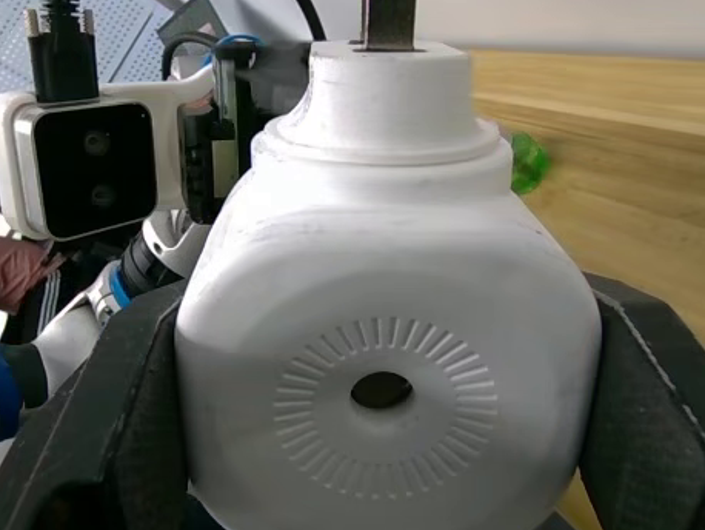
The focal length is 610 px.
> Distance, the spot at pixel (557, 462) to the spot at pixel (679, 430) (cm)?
2.3 centimeters.
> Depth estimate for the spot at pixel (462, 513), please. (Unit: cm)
9.0 centimeters.
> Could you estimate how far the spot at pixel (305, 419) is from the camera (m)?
0.083 meters.
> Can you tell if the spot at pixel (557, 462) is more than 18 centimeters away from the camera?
No.
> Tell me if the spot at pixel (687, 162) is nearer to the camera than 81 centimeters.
Yes.
